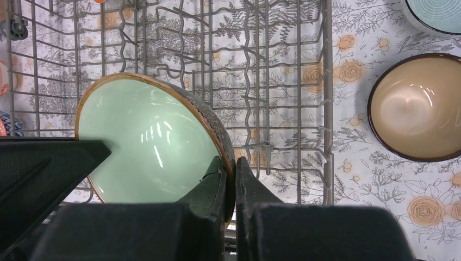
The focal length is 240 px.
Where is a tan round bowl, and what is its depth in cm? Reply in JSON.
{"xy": [418, 106], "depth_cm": 28.2}
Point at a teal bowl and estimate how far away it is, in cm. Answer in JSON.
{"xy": [437, 12], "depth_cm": 28.2}
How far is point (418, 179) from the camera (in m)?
0.298
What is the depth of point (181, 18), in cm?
36.6
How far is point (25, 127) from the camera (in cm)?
46.6
